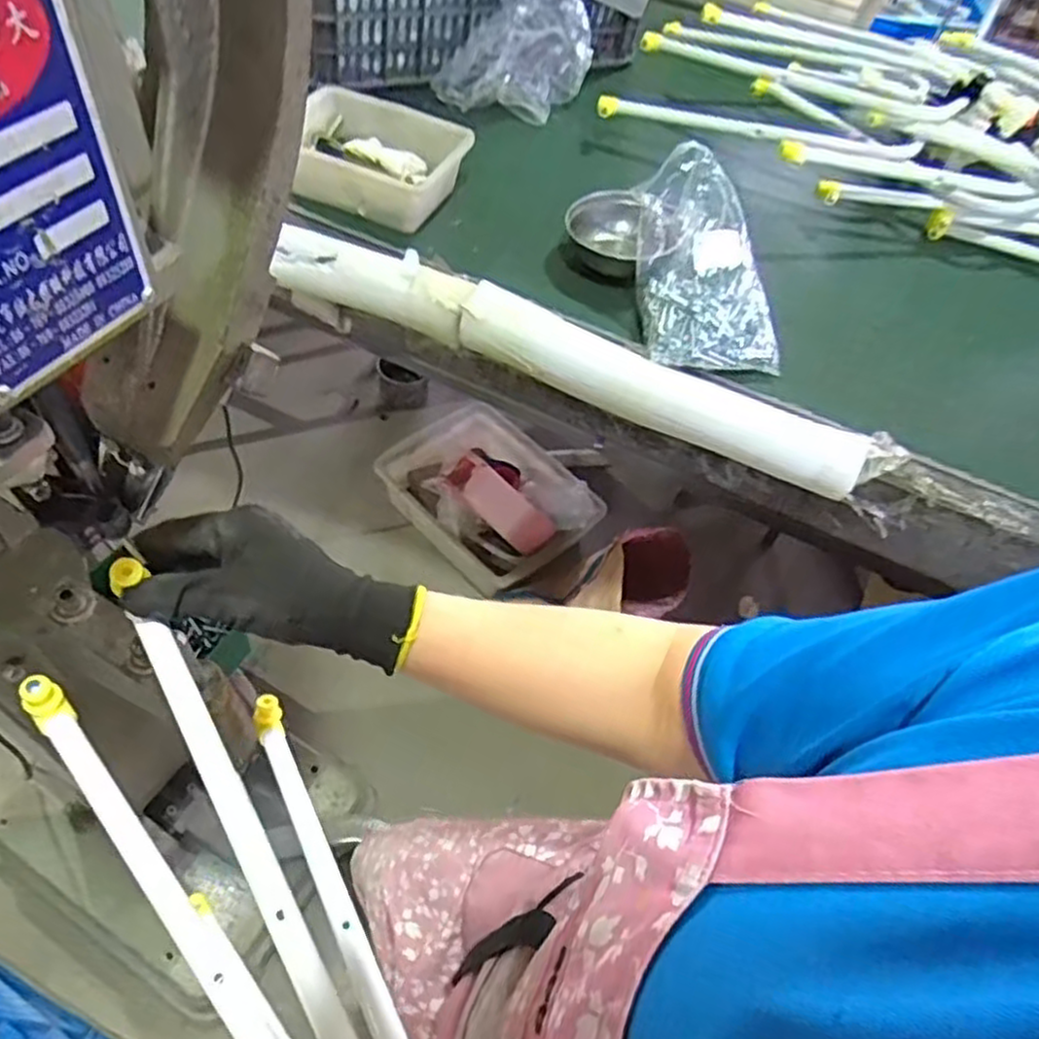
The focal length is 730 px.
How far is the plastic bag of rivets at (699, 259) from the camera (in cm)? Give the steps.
Opposite edges: (683, 142), (739, 375)
Actual size ≈ 28.7 cm
Size in pixels = √((739 - 683)² + (375 - 142)²) = 240 px
Depth = focal length × actual size / size in pixels = 730 × 28.7 / 240 = 87.3 cm
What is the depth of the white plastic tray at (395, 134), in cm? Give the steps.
Opposite edges: (302, 135), (455, 185)
Actual size ≈ 22.1 cm
Size in pixels = √((455 - 302)² + (185 - 135)²) = 161 px
Depth = focal length × actual size / size in pixels = 730 × 22.1 / 161 = 100.2 cm
